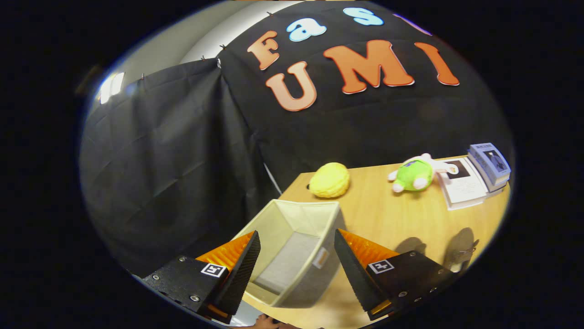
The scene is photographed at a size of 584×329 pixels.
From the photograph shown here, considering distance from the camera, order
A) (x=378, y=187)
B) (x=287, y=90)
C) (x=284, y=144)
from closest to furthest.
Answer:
(x=378, y=187) → (x=287, y=90) → (x=284, y=144)

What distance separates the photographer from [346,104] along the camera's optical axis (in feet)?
2.098

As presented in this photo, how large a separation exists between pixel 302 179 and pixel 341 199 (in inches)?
13.10

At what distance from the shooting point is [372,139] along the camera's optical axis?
66.2 cm

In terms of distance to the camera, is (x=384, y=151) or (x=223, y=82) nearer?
(x=384, y=151)

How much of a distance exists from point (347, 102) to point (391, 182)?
467 mm

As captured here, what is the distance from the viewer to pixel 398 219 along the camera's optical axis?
13.24 inches

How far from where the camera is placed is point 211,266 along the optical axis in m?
0.065

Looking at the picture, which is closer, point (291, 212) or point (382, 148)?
point (291, 212)

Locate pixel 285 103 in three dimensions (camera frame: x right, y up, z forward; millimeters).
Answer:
(-66, 460, 809)

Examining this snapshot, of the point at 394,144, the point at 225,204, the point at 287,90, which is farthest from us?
the point at 225,204

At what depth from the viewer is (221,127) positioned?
2.955 ft

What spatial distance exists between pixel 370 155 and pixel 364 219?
437 mm

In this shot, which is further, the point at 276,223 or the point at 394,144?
the point at 394,144

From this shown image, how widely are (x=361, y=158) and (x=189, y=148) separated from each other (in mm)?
1013

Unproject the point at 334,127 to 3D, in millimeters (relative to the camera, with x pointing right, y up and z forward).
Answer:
(201, 257, 742)

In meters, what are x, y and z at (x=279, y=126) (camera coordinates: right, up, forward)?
(-0.109, 0.322, 0.925)

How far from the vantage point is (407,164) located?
38.6 centimetres

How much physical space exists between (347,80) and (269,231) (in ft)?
2.539

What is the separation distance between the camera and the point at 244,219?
3.013ft

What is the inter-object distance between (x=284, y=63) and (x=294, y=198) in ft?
2.841

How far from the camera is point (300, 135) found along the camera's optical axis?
88.0cm

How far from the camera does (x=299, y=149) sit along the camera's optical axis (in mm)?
940
